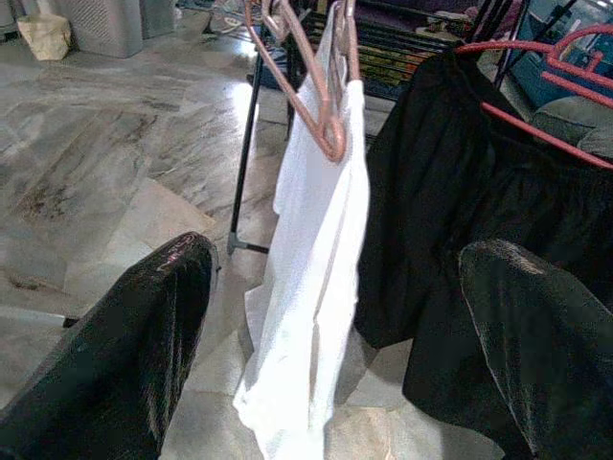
As for the surface at 386,381 and the surface at 487,276, the farther away is the surface at 386,381.
As for the surface at 465,200 and the surface at 67,250, the farther away is the surface at 67,250.
As for the surface at 555,245 and the surface at 251,256, the farther away is the surface at 251,256.
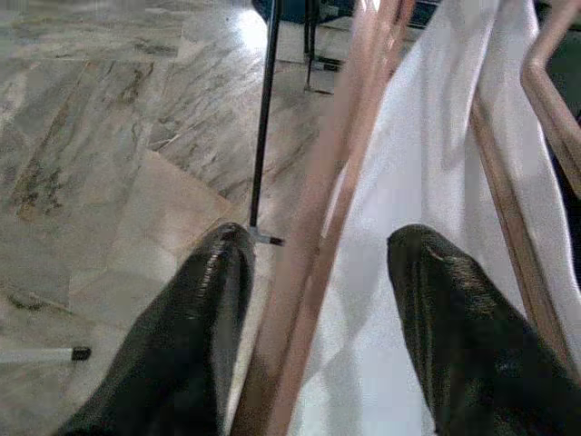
As for the surface at 27,392 and the surface at 221,146, the farther away is the surface at 221,146.
As for the surface at 400,234 and the surface at 13,315, the farther away is the surface at 13,315.
As for the surface at 34,156 and the surface at 515,265, the farther away is the surface at 34,156.
